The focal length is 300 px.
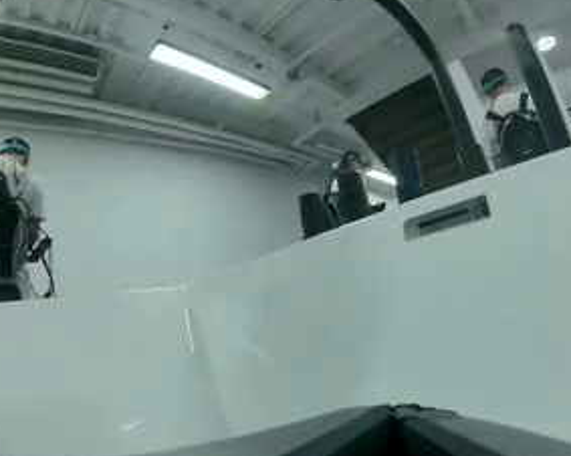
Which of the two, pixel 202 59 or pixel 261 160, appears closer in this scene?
pixel 202 59

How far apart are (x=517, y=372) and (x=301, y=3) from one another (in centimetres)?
308.4

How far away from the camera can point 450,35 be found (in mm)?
2581

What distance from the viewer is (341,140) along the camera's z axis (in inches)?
182.37

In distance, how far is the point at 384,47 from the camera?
116.55 inches

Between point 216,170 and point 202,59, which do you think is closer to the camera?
point 202,59

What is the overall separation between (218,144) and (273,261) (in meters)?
3.740

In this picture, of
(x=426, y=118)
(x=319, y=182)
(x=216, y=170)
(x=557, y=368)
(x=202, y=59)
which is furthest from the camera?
(x=319, y=182)

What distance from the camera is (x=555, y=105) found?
24.7 centimetres

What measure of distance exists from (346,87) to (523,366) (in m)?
3.858

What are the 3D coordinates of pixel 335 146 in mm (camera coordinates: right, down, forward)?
(748, -1294, 4712)

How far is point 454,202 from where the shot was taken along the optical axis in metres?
0.315

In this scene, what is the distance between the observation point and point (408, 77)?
3085 millimetres

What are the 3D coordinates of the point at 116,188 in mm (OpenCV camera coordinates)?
(-1858, -433, 3357)

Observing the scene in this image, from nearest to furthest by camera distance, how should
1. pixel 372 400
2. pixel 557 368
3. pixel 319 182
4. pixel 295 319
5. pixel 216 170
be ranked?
pixel 557 368
pixel 372 400
pixel 295 319
pixel 216 170
pixel 319 182

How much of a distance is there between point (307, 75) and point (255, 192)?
76.88 inches

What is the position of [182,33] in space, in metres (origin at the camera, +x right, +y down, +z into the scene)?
(-1.030, -1.760, 2.672)

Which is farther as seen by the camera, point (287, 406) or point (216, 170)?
point (216, 170)

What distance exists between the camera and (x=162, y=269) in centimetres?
344.5

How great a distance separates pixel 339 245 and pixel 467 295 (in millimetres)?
210

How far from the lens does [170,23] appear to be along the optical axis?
8.314 ft

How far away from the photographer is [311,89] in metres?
3.664

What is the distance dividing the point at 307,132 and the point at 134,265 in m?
2.635
